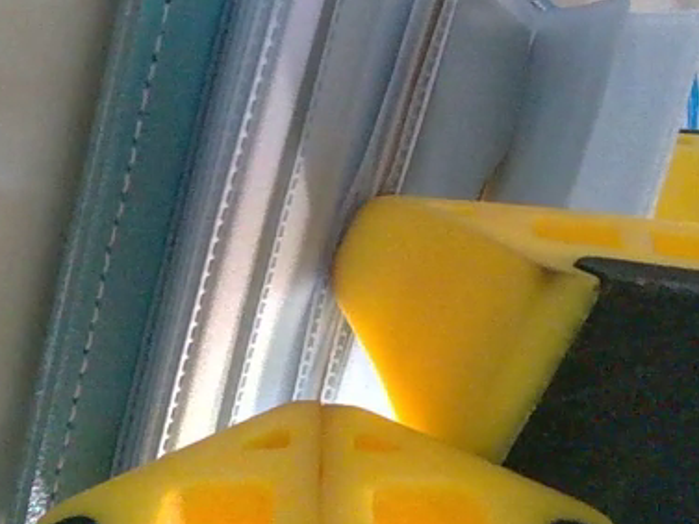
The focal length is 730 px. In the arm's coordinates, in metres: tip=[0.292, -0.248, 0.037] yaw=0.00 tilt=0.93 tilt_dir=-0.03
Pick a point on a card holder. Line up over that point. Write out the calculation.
Card holder: pixel (152, 152)
Going straight down, the gripper lands at: (256, 404)
Offset right in the image ≈ -0.008 m
Offset up in the image ≈ 0.039 m
Image right, in the arm's axes = (cos(yaw), sin(yaw)) = (cos(0.00), sin(0.00)) = (1.000, 0.000)
Image up, in the arm's axes = (-sin(yaw), cos(yaw)) = (0.000, 1.000)
Move = offset right × image right + offset up × image up = -0.008 × (1.000, 0.000) + 0.039 × (0.000, 1.000) = (-0.008, 0.039) m
Target = tip + move = (0.292, -0.248) + (-0.008, 0.039) = (0.284, -0.209) m
Length of the move = √((-0.008)² + 0.039²) = 0.040 m
Lined up before the move (within 0.02 m)? 0.040 ≥ 0.02, so no
